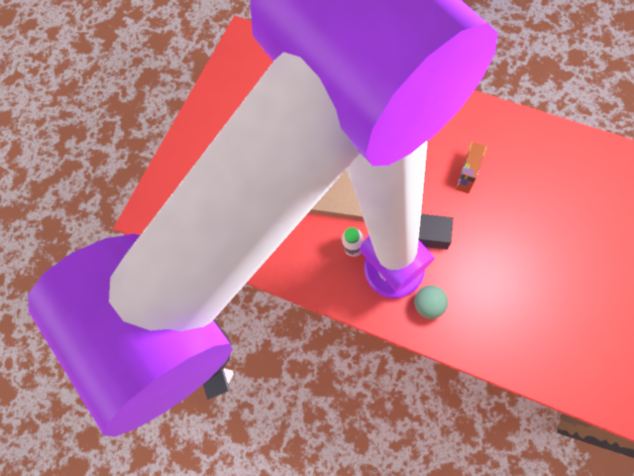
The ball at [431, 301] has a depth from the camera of 87.3 centimeters.
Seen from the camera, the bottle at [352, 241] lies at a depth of 90.3 centimeters.
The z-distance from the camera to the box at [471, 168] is 92.1 centimeters.
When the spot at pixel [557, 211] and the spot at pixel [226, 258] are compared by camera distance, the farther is the spot at pixel [557, 211].
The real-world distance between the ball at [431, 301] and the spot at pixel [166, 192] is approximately 64.1 centimeters.
